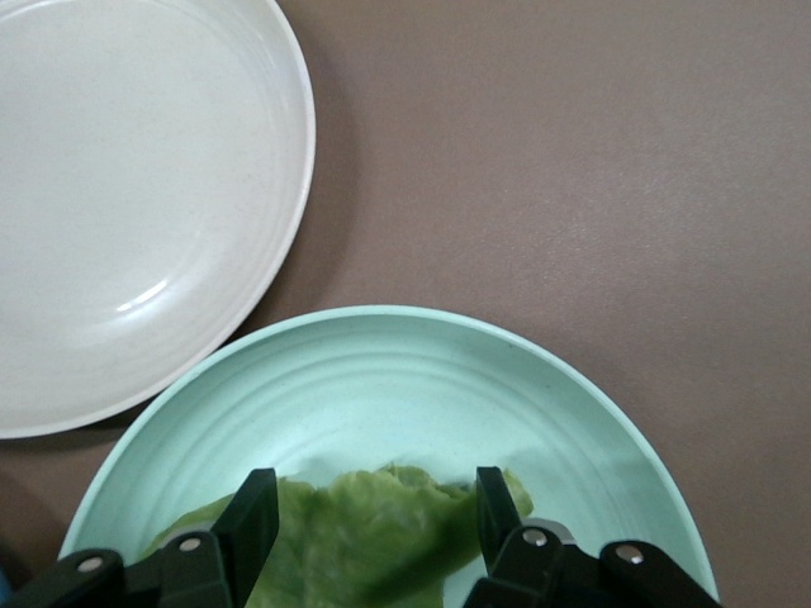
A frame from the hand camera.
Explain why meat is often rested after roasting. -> Resting lets the juices settle back through the meat, so less is lost when it is carved.
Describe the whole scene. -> Two round plates, one off-white and one mint green, sit on a plain brownish surface. A piece of leafy green lettuce is on the mint-green plate, with the two black fingers of a gripper reaching in from the bottom edge.
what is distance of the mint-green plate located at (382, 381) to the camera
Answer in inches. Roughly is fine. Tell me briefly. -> Approximately 6in.
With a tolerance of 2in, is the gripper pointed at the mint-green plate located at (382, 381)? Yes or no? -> yes
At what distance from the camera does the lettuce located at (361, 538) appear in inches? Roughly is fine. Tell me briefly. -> That's 6in.
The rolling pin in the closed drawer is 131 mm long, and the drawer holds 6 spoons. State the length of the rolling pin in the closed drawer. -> The rolling pin in the closed drawer is 131 mm long.
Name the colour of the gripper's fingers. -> Black
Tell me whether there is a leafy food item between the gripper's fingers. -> Yes, a leafy green item is visible between the gripper's fingers.
